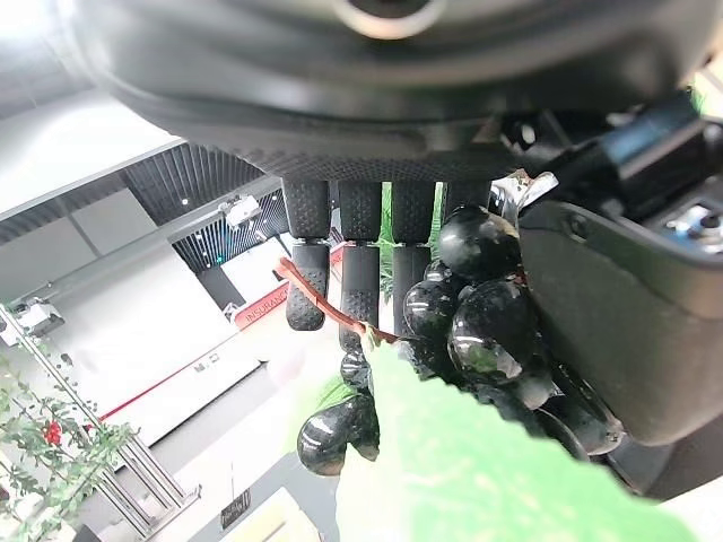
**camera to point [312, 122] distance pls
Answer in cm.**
6.2 cm

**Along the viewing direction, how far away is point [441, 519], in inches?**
2.6 in

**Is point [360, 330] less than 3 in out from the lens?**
no

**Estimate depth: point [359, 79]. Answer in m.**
0.054 m

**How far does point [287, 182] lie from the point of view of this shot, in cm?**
12.7 cm

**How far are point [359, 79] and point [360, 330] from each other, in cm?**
8.4 cm

